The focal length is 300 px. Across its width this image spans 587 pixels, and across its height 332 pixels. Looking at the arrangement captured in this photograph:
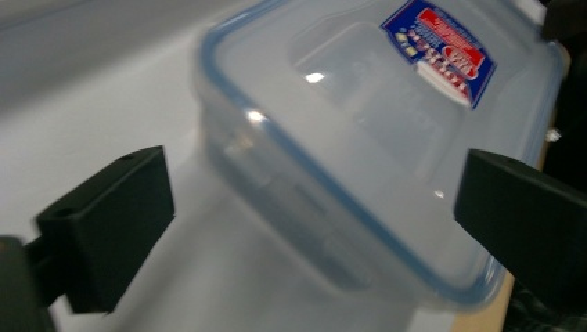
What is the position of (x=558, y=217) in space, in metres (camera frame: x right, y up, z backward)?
(0.058, -0.011, -0.065)

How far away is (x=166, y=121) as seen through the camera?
0.150m

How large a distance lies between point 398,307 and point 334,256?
43 mm

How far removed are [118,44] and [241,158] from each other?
8.8cm

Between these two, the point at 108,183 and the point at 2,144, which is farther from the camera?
the point at 2,144

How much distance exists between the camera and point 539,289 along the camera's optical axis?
6.8cm

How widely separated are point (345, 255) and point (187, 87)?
0.400 feet

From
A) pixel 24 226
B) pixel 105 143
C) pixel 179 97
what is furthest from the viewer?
pixel 179 97

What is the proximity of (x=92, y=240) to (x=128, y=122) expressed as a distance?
97 mm

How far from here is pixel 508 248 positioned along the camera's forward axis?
0.249ft

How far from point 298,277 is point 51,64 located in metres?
0.154

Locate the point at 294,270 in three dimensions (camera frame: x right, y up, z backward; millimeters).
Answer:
(0, -50, -143)

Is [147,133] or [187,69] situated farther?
[187,69]

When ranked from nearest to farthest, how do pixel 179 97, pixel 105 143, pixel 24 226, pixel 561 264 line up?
pixel 561 264 < pixel 24 226 < pixel 105 143 < pixel 179 97

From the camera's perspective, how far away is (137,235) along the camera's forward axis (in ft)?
0.248

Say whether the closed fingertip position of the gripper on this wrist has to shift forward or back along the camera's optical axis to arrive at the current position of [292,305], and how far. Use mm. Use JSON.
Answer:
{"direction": "forward", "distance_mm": 25}

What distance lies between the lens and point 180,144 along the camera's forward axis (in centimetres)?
14.7

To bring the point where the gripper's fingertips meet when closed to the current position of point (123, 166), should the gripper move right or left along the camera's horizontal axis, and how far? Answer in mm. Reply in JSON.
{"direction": "left", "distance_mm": 53}

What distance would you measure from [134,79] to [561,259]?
176 mm

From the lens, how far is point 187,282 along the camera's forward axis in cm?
12.5

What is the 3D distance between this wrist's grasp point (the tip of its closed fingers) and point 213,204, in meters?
0.058

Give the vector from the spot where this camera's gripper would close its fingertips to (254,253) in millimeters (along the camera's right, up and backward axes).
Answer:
(-28, -39, -28)

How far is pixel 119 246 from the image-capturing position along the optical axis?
0.226 feet

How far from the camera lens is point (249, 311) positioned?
0.422 ft

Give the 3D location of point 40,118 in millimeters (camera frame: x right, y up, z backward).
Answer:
(-110, 21, -129)

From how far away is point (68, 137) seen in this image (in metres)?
0.130
